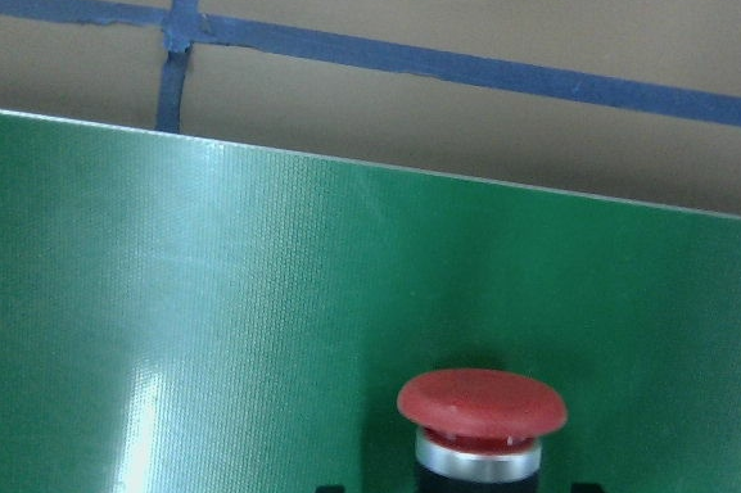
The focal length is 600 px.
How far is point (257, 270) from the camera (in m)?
0.159
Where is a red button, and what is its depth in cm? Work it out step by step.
Location: (480, 405)
Opposite edges: (400, 391), (566, 419)
Span in the image = √((566 − 400)² + (419 − 391)²) = 168 px
Real span ≈ 4.1 cm
Depth = focal length × real span ÷ span in the image = 600 × 4.1 ÷ 168 = 14.6 cm
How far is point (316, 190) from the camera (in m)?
0.156
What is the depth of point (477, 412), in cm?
14.0
